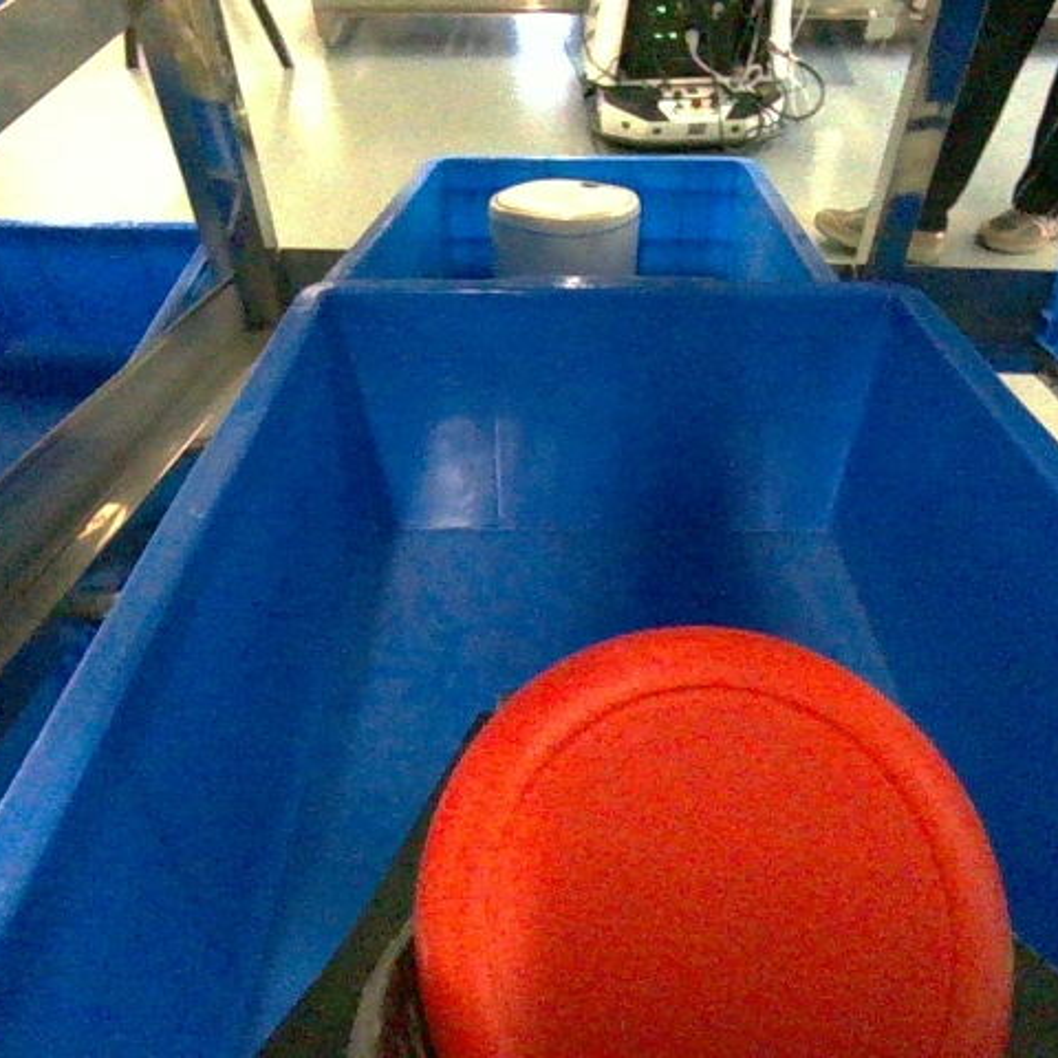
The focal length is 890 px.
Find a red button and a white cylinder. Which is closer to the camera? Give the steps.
Red button: pixel (710, 851), depth: about 6.1 cm
White cylinder: pixel (565, 228), depth: about 80.6 cm
Depths: 6.1 < 80.6
Answer: red button
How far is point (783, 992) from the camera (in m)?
0.059
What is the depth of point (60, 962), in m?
0.221
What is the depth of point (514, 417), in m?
0.559
